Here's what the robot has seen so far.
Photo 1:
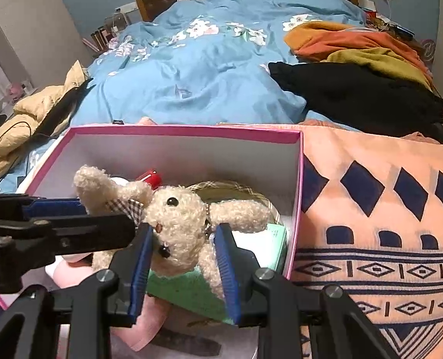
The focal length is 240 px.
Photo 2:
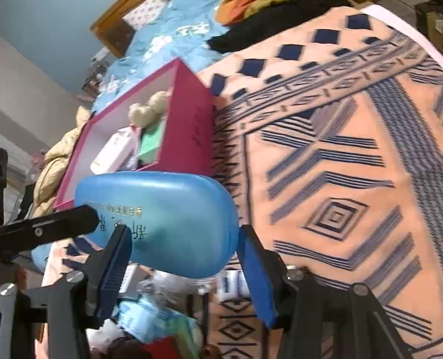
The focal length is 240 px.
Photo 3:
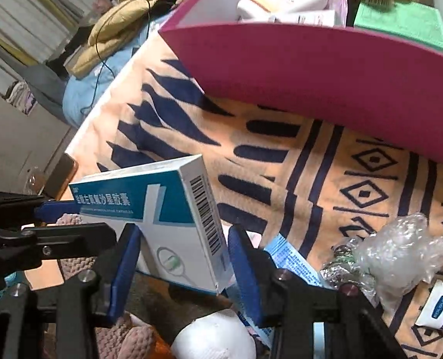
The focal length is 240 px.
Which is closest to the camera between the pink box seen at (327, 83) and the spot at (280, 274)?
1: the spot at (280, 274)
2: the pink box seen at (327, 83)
1
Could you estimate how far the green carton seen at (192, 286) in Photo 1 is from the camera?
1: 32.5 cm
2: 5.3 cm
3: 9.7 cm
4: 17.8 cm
4
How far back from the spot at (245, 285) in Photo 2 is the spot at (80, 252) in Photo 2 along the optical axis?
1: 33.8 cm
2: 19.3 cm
2
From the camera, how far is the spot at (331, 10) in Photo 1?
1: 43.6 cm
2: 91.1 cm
2
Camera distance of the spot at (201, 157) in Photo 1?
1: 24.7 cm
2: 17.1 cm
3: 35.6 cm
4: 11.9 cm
1
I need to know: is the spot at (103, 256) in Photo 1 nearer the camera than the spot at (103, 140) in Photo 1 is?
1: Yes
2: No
1
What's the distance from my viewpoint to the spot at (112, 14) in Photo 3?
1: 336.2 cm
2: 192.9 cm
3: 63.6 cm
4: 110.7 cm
3
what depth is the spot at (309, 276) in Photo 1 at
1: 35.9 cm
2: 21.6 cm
2
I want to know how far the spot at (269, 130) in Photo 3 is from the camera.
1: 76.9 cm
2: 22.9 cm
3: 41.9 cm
2
